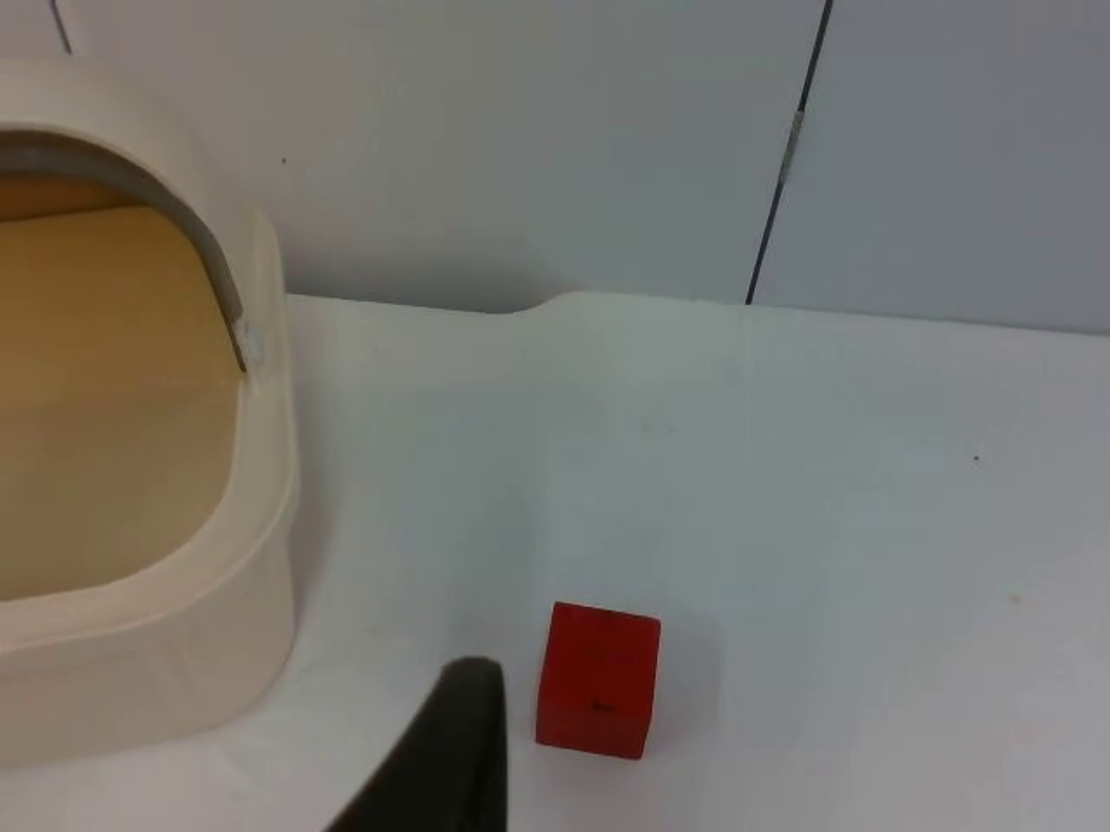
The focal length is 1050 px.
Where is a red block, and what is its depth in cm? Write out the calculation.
Location: (602, 650)
Opposite edges: (587, 752), (610, 611)
Apparent size = sqrt((610 - 587)^2 + (752 - 611)^2) = 143 px
Real size: about 6.6 cm
Distance = focal length * real size / apparent size = 1050 * 6.6 / 143 = 48.5 cm
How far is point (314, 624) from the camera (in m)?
0.531
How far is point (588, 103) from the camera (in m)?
0.577
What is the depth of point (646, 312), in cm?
68.4
